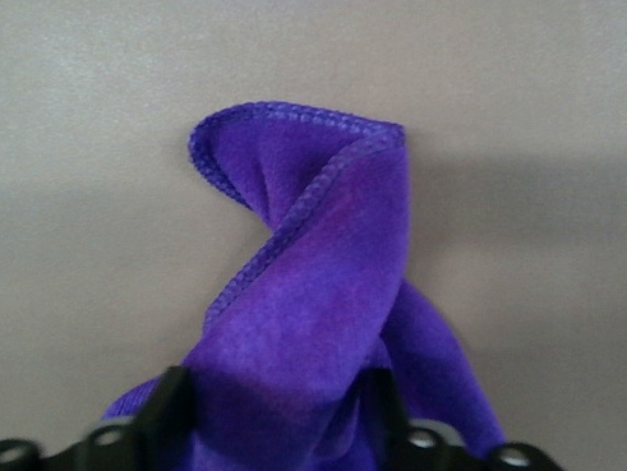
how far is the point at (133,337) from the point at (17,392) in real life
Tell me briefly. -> ~5.4 cm
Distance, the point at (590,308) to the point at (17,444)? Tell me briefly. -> 17.6 cm or so.
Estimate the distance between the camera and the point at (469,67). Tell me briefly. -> Around 15.8 cm.
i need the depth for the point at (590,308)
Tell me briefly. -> That's 17.3 cm.
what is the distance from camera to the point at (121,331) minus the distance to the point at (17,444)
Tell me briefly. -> The point at (121,331) is farther by 7.2 cm.
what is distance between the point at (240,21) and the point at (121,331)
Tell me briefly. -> 12.0 cm
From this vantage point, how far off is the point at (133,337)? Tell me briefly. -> Depth: 18.7 cm.
